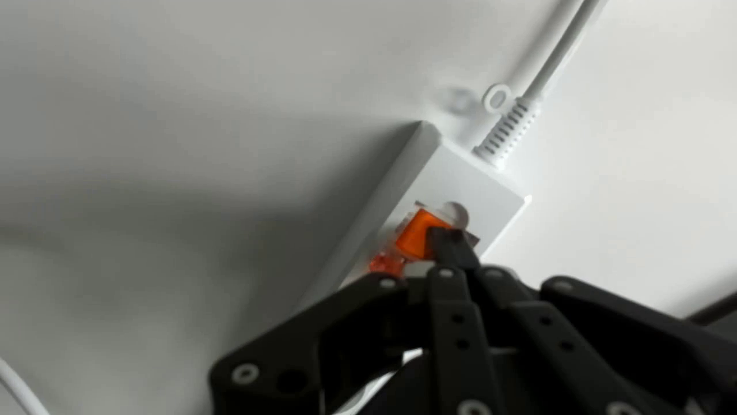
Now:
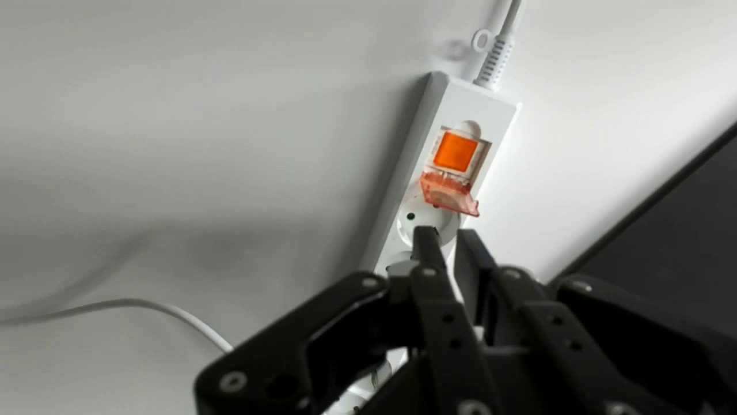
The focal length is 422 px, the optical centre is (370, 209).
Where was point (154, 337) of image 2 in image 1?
out of view
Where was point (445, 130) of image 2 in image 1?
[421, 207]
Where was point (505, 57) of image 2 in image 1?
[523, 128]
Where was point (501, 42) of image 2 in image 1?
[522, 108]
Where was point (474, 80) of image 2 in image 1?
[475, 149]
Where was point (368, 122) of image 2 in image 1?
[323, 166]
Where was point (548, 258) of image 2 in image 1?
hidden
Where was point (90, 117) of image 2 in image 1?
out of view
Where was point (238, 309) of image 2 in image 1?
[97, 363]
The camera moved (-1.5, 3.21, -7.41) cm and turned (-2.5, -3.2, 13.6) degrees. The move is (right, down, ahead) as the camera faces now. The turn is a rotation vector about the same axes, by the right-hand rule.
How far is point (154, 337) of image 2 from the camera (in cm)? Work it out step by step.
Match in image 1: out of view, so can't triangulate
Depth by eye ≈ 33.1 cm
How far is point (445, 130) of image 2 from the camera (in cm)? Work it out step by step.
Match in image 1: (421, 207)
Lens distortion: small
Without the rotation = (421, 207) rotated by (2.5, 3.2, -13.6) degrees = (441, 174)
Parallax in y = 174 - 130 = 44 px
Pixels from centre = 174 - 209 = -35 px
Depth = (focal length × move down - pixels from centre × move ahead) / parallax = (422 × 3.21 - (-35) × (-7.41)) / 44 = (1354.62 - 259.35) / 44 = 1095.27 / 44 = 24.9 cm
